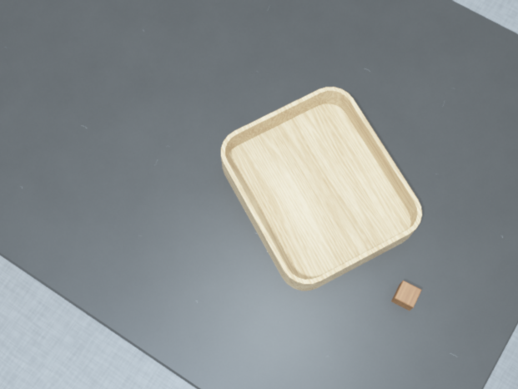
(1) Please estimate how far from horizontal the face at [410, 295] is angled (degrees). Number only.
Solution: 0
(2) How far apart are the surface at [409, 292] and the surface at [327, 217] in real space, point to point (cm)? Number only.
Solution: 11.3
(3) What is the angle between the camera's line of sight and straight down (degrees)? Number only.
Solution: 19
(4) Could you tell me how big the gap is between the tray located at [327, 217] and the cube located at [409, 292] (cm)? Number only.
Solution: 3.5
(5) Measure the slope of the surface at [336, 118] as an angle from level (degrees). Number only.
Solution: 0
